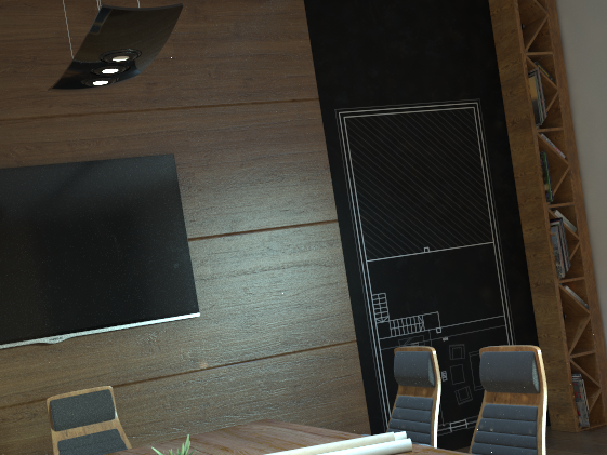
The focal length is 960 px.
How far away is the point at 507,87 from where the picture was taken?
26.2 feet

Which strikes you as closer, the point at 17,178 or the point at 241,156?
the point at 17,178

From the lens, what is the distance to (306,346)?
7.16 metres

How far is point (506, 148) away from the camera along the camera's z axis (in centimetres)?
822

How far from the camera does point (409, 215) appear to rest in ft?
25.5

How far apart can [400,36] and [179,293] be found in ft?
9.35

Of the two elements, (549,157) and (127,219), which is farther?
(549,157)

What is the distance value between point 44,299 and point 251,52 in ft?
7.82

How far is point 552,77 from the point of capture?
7898mm

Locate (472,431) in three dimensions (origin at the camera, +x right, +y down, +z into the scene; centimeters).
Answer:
(140, 169, 777)

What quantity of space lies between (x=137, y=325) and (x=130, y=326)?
0.17 ft

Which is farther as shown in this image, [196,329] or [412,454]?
[196,329]

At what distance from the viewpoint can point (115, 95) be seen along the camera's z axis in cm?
681

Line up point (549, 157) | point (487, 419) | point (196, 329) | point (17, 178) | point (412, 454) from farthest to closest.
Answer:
point (549, 157)
point (196, 329)
point (17, 178)
point (487, 419)
point (412, 454)

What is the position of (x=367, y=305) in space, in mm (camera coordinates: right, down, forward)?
(503, 613, 7513)

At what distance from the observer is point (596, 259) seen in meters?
7.84

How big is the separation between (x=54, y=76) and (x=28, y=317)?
5.39ft

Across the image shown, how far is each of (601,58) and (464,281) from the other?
2.04 m

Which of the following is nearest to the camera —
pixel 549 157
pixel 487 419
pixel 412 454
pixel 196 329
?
pixel 412 454

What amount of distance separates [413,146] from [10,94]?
10.3 ft

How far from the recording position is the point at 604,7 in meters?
7.52

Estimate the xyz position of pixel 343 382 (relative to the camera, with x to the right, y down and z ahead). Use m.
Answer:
(0.31, 1.18, 7.24)

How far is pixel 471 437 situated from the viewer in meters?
7.76
